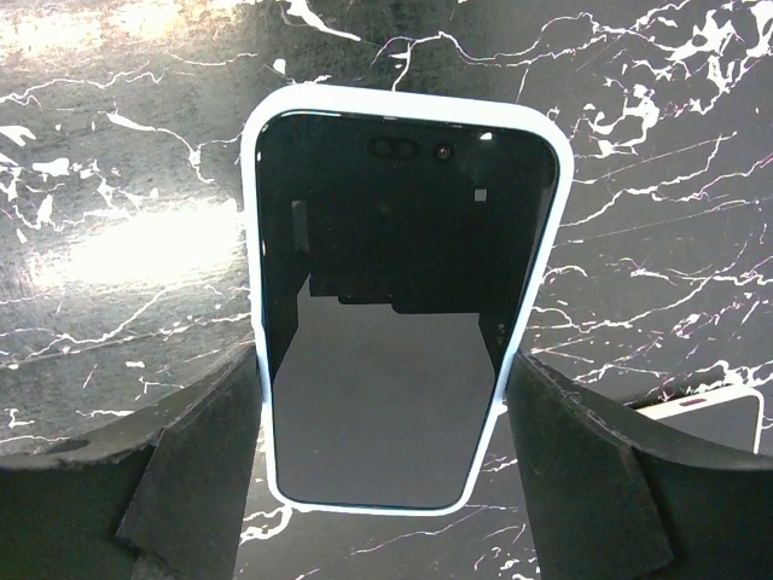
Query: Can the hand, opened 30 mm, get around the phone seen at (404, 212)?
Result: No.
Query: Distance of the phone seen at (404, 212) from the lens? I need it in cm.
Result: The depth is 11.2 cm.
